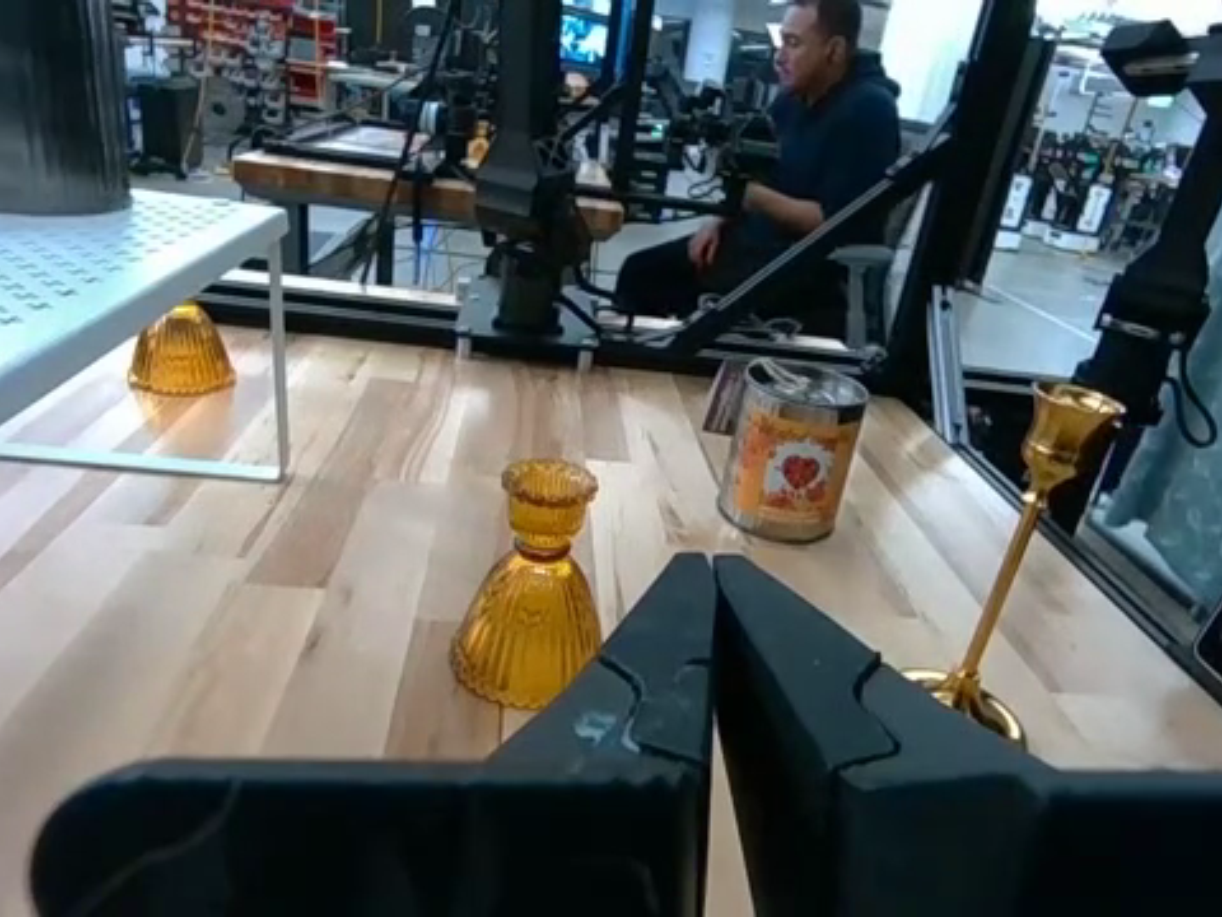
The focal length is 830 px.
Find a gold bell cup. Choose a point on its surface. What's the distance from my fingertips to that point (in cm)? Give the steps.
Where the fingertips would meet: pixel (713, 609), depth ≈ 11.0 cm
Gold bell cup: pixel (182, 357), depth ≈ 57.9 cm
Ahead = object depth - fingertip depth = 57.9 - 11.0 = 46.9 cm
Right of the fingertips ≈ -33.2 cm
Down from the fingertips ≈ -9.5 cm
Total distance = sqrt(ahead^2 + right^2 + down^2) = sqrt(46.9^2 + (-33.2)^2 + (-9.5)^2) = 58.2 cm
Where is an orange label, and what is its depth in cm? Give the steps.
Location: (793, 454)
Edge pixels: (742, 465), (846, 476)
Size in the image = sqrt((846 - 742)^2 + (476 - 465)^2) = 105 px
True size ≈ 6.3 cm
Depth = focal length * true size / size in the image = 830 * 6.3 / 105 = 49.8 cm
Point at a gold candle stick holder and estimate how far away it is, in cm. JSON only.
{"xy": [1075, 411], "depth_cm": 30.0}
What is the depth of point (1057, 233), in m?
3.366
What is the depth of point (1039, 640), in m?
0.454
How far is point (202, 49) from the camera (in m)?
3.236
